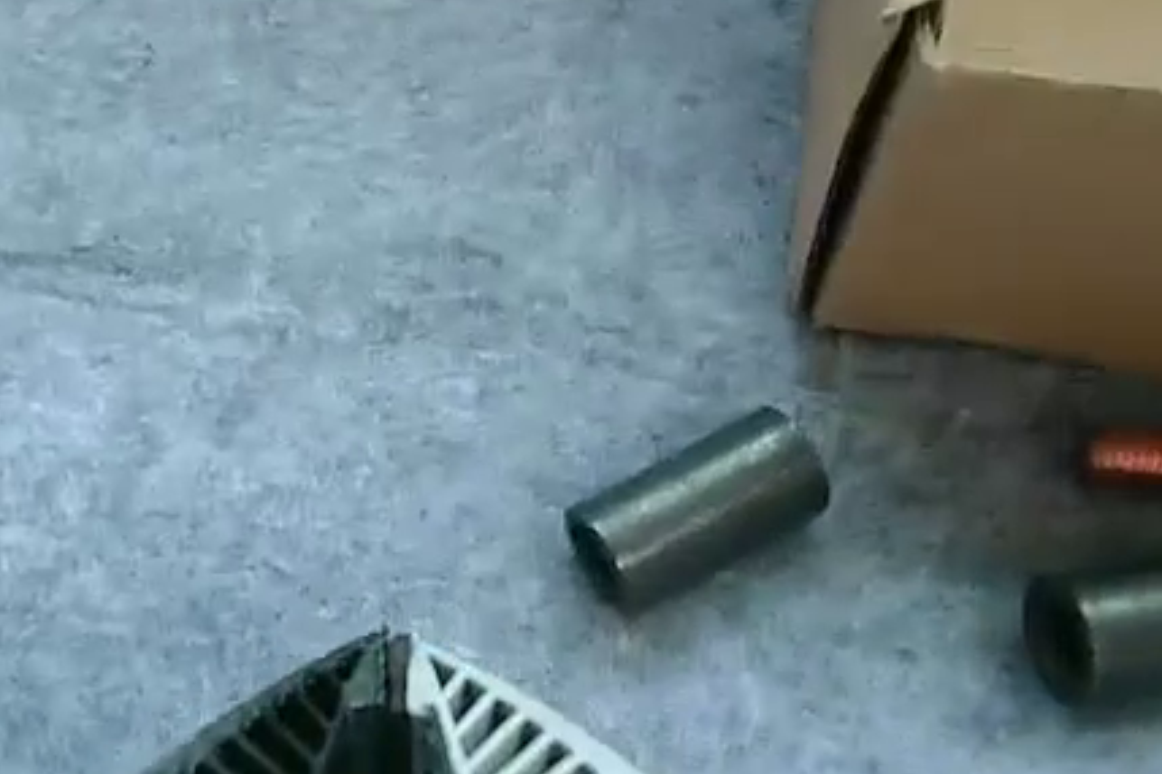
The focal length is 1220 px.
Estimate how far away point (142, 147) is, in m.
0.221
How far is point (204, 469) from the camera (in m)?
0.190
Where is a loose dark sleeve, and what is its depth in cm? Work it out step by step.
Pixel: (700, 507)
Opposite edges: (587, 569), (816, 448)
Size in pixels = √((816 - 587)² + (569 - 448)²) = 259 px
Real size ≈ 3.6 cm
Depth = focal length · real size / size in pixels = 1220 · 3.6 / 259 = 17.0 cm
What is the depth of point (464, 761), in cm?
10.3
